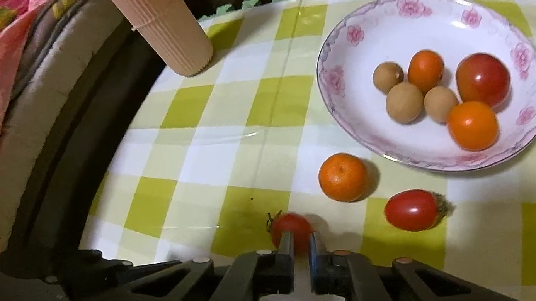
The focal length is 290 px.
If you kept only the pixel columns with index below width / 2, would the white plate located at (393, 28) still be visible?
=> no
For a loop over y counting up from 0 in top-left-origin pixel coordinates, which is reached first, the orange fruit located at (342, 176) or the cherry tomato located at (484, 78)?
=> the cherry tomato
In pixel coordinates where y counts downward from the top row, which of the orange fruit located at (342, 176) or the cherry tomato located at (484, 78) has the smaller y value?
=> the cherry tomato
